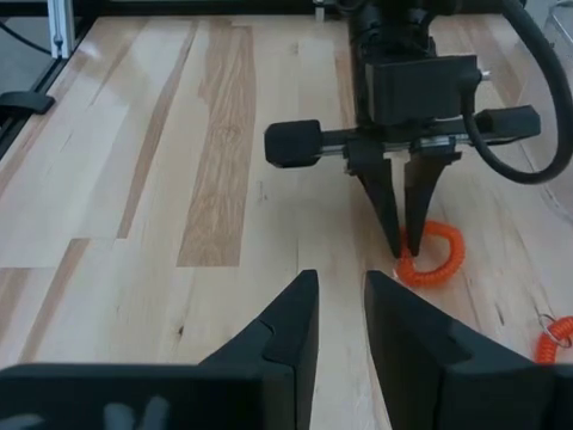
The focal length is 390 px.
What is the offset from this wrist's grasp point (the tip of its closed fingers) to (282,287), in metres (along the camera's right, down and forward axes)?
(-0.018, 0.032, 0.165)

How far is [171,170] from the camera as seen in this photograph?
0.351 metres

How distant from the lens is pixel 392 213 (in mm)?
274

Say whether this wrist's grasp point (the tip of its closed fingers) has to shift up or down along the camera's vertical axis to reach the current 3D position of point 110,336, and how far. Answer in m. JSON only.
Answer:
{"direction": "down", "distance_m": 0.059}

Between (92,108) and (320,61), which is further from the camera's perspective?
(320,61)

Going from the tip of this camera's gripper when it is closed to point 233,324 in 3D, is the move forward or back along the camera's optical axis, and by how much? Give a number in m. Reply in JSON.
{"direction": "forward", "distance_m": 0.149}

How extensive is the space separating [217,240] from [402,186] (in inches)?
6.36

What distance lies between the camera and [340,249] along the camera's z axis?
292 millimetres

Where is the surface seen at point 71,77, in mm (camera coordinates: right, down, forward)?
(-245, -157, 452)

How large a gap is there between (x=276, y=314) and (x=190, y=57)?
460mm

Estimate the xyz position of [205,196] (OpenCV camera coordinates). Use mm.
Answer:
(-67, -15, 330)

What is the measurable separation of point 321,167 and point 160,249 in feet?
0.499

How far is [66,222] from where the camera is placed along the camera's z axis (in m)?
0.317

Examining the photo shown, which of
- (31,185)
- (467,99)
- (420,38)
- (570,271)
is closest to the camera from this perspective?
(467,99)

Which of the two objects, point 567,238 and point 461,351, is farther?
point 567,238

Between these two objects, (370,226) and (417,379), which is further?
(370,226)

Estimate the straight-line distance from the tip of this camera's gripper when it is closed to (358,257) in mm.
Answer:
183

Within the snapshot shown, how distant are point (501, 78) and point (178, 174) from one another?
1.216 ft

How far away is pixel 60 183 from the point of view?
1.131 feet

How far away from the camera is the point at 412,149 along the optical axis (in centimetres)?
26.4

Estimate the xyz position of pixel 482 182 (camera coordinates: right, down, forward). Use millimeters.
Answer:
(172, -29, 330)

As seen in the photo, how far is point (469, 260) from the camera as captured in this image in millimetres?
280

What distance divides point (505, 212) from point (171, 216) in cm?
27.2

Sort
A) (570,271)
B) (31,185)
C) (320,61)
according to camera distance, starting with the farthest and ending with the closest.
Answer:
1. (320,61)
2. (31,185)
3. (570,271)

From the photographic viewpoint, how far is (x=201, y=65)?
46.1cm

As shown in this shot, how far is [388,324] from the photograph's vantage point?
0.269ft

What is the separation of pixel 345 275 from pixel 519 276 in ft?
0.415
